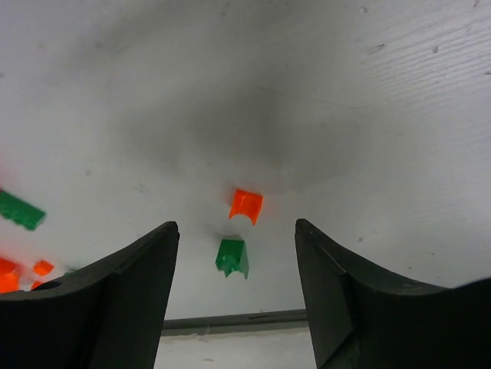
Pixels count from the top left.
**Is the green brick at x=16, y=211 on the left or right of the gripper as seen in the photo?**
Left

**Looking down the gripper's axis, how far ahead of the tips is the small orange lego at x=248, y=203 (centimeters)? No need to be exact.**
2 centimetres

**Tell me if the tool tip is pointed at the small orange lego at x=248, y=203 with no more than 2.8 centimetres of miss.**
Yes

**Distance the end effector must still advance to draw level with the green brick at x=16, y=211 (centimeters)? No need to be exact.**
4 centimetres

